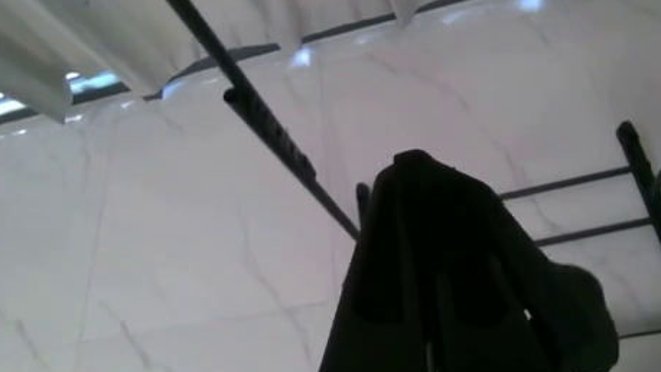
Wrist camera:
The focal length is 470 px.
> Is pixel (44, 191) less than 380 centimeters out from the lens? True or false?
True.
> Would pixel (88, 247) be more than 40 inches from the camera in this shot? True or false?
True.
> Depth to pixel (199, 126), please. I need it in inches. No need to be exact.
Roughly 64 inches.
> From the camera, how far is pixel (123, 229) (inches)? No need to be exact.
The depth is 61 inches.
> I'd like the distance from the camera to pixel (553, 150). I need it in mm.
The camera is 1214 millimeters from pixel (553, 150).
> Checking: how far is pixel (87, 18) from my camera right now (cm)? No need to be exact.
I'd estimate 145 centimeters.
